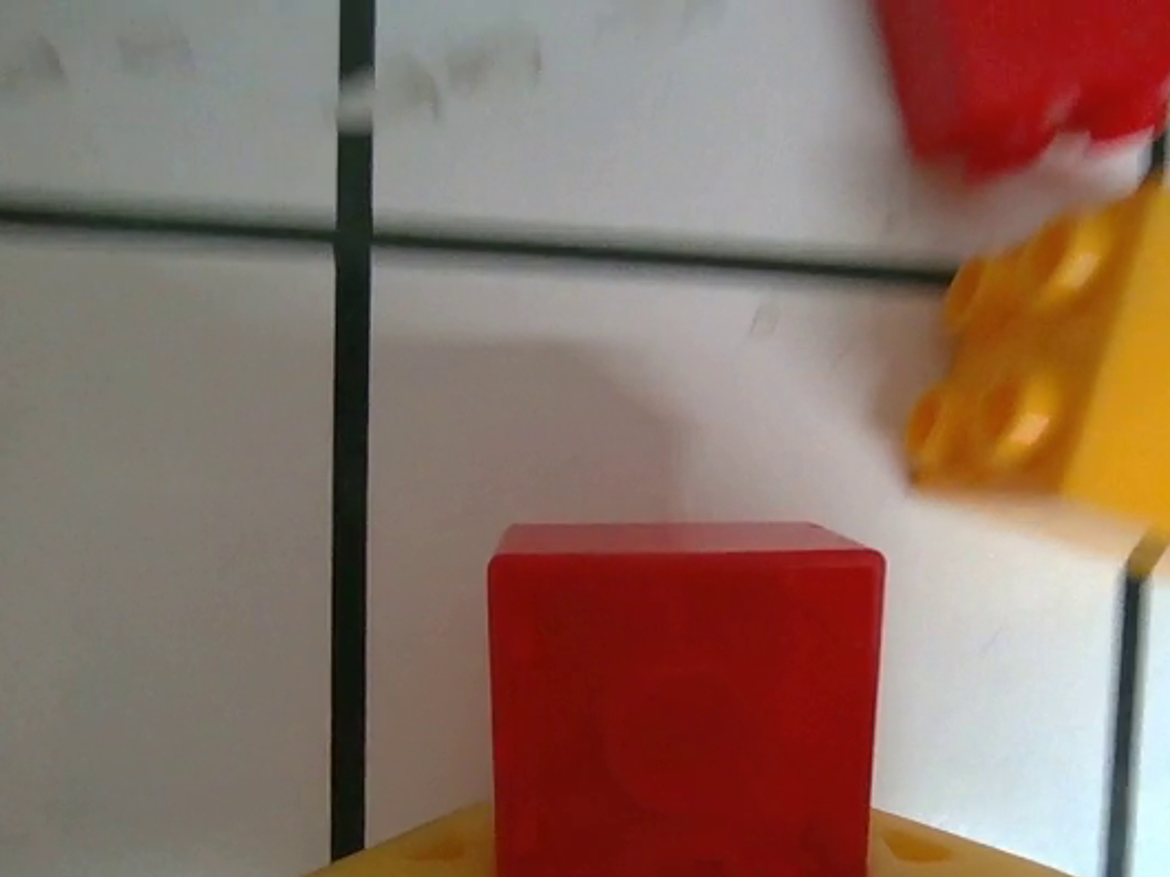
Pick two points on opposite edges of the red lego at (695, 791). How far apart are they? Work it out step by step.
Real size ≈ 2.5 cm
Endpoints: (495, 791), (868, 791)
Apparent size = 868 - 495 = 373 px
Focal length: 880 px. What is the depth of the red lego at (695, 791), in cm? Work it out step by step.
Distance = focal length × real size / apparent size = 880 × 2.5 / 373 = 5.9 cm
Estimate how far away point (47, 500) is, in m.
0.10
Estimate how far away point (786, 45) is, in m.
0.10
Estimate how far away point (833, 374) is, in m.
0.11
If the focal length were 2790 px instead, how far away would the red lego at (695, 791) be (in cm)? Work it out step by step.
Distance = focal length × real size / apparent size = 2790 × 2.5 / 373 = 18.7 cm
